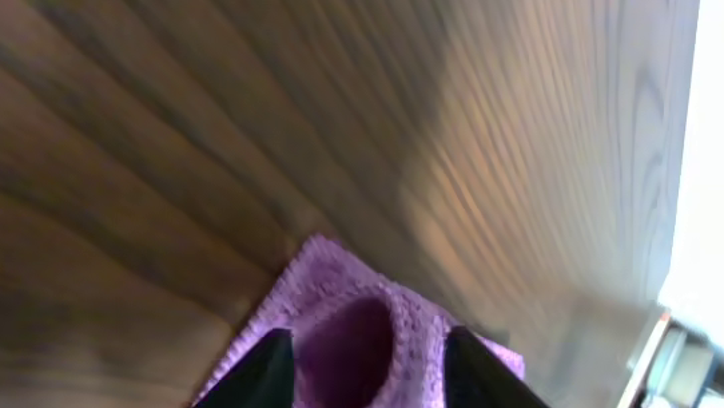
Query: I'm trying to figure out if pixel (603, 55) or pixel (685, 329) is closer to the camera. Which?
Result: pixel (603, 55)
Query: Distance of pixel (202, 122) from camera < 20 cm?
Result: yes
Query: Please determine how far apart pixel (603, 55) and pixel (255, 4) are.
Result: about 20.3 cm
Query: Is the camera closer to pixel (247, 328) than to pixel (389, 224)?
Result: yes
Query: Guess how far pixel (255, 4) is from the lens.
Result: about 8.5 cm
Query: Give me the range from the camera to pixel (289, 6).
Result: about 9.0 cm
